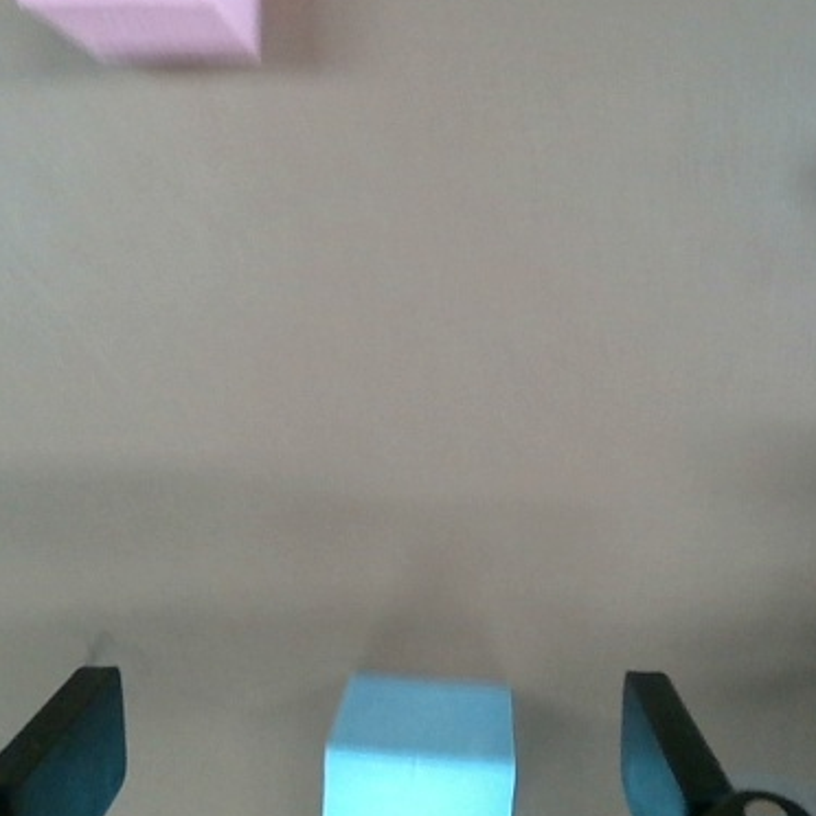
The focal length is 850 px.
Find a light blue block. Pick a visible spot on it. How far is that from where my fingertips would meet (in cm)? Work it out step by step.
Where the fingertips would meet: pixel (372, 719), depth ≈ 16.4 cm
Light blue block: pixel (422, 751), depth ≈ 27.0 cm
Ahead = object depth − fingertip depth = 27.0 − 16.4 = 10.6 cm
Right of the fingertips ≈ 0.9 cm
Down from the fingertips ≈ 5.0 cm
Straight-line distance = √(ahead² + right² + down²) = √(10.6² + 0.9² + 5.0²) = 11.8 cm
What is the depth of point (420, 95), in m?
0.300
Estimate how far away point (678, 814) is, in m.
0.117
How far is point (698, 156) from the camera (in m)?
0.295
